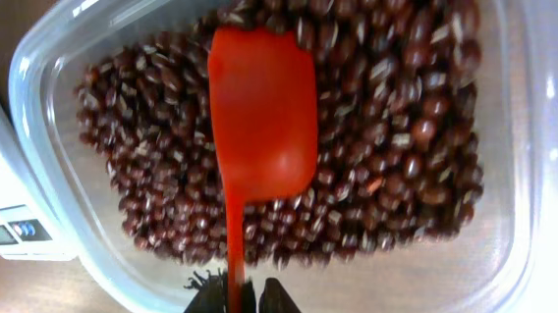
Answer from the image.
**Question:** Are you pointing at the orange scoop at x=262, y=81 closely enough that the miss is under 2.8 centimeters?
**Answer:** Nope.

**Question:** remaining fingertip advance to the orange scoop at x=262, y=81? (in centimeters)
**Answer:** 1.5 centimeters.

